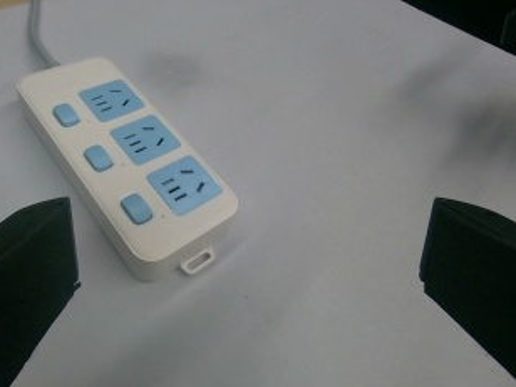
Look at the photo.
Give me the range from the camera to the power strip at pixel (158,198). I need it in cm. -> Looks like 20.9 centimetres.
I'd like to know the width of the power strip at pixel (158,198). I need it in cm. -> Probably around 7.2 centimetres.
